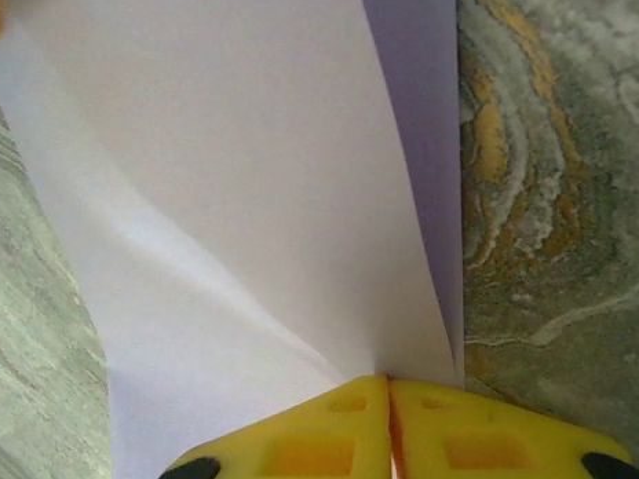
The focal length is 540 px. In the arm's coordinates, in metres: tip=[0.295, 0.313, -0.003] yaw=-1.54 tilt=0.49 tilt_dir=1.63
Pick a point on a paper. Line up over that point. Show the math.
Paper: at (183, 69)
Where the gripper would land: (404, 398)
Error right in the picture ≈ -0.033 m
Error up in the picture ≈ 0.055 m
Picture right, in the arm's axes = (cos(yaw), sin(yaw)) = (cos(-1.54), sin(-1.54)) = (0.031, -1.000)
Picture up, in the arm's axes = (-sin(yaw), cos(yaw)) = (1.000, 0.031)
Move = error right × picture right + error up × picture up = -0.033 × (0.031, -1.000) + 0.055 × (1.000, 0.031) = (0.054, 0.035) m
Goal = tip + move = (0.295, 0.313) + (0.054, 0.035) = (0.349, 0.348) m
Length of the move = √(0.054² + 0.035²) = 0.064 m
Lined up to begin with (within 0.02 m)? 0.064 ≥ 0.02, so no
